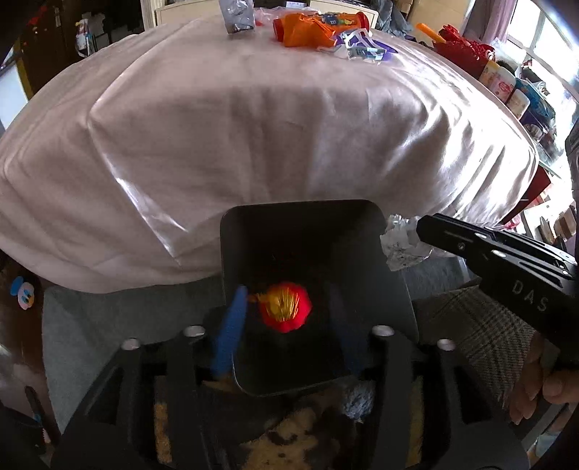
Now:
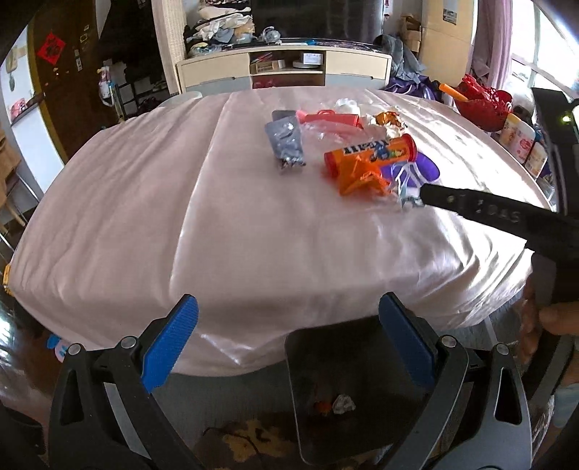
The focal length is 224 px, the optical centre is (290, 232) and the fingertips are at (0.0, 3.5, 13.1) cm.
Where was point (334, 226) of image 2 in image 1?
[272, 55]
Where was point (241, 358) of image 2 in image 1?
[173, 244]
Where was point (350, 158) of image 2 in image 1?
[294, 15]
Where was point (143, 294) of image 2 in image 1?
[68, 124]
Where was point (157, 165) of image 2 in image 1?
[120, 56]
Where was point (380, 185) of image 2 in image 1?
[325, 36]
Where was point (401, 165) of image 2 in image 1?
[351, 31]
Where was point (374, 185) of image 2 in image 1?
[319, 36]
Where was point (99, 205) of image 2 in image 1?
[58, 96]
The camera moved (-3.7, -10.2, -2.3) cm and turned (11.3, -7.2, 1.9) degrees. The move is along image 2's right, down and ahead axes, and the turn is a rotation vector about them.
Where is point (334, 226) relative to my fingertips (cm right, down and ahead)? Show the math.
Match in image 1: (272, 55)
Lens distortion: too large to triangulate
Depth ~ 17.7 cm
Right of the camera = (x - centre x) * depth / focal length = (334 - 290) * 17.7 / 224 = 3.5 cm
Down from the camera = (y - centre y) * depth / focal length = (226 - 232) * 17.7 / 224 = -0.5 cm
From the fingertips = (right, down, depth) - fingertips = (3.5, -0.5, 17.7) - (0.0, 3.5, 13.1) = (3.5, -4.0, 4.6) cm
Between the fingers? no
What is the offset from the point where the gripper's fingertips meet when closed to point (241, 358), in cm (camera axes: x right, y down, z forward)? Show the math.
Match in image 1: (173, 244)
Lens distortion: too large to triangulate
Depth ~ 25.2 cm
Right of the camera ~ -6.3 cm
Down from the camera ~ 16.3 cm
From the fingertips = (right, down, depth) - fingertips = (-6.3, 16.3, 25.2) - (0.0, 3.5, 13.1) = (-6.3, 12.8, 12.1) cm
Between the fingers? no
